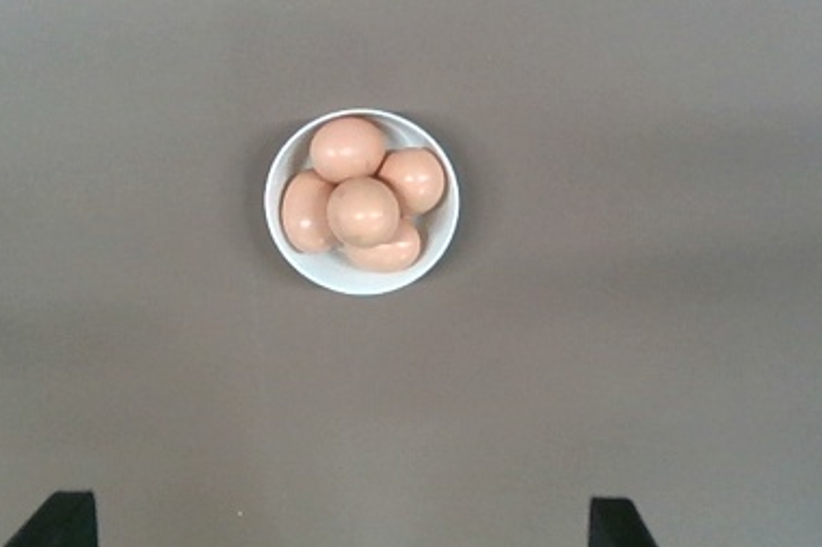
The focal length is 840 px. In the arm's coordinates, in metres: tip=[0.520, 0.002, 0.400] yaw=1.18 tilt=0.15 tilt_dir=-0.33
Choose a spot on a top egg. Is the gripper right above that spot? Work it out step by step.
Top egg: pixel (349, 143)
Spot straight below the gripper: (375, 156)
Offset right in the image ≈ -0.016 m
Offset up in the image ≈ 0.010 m
Image right, in the arm's axes = (cos(yaw), sin(yaw)) = (cos(1.18), sin(1.18)) = (0.381, 0.925)
Image up, in the arm's axes = (-sin(yaw), cos(yaw)) = (-0.925, 0.381)
Move = offset right × image right + offset up × image up = -0.016 × (0.381, 0.925) + 0.010 × (-0.925, 0.381) = (-0.015, -0.011) m
Goal = tip + move = (0.520, 0.002) + (-0.015, -0.011) = (0.505, -0.009) m
Distance to move = √((-0.015)² + (-0.011)²) = 0.019 m
Lined up (within 0.02 m)? 0.019 < 0.02, so yes
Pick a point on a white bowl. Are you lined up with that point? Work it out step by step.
White bowl: pixel (329, 271)
Spot straight below the gripper: (375, 156)
Offset right in the image ≈ -0.032 m
Offset up in the image ≈ -0.076 m
Image right, in the arm's axes = (cos(yaw), sin(yaw)) = (cos(1.18), sin(1.18)) = (0.381, 0.925)
Image up, in the arm's axes = (-sin(yaw), cos(yaw)) = (-0.925, 0.381)
Move = offset right × image right + offset up × image up = -0.032 × (0.381, 0.925) + (-0.076) × (-0.925, 0.381) = (0.058, -0.059) m
Goal = tip + move = (0.520, 0.002) + (0.058, -0.059) = (0.578, -0.057) m
Distance to move = √(0.058² + (-0.059)²) = 0.083 m
Lined up (within 0.02 m)? 0.083 ≥ 0.02, so no
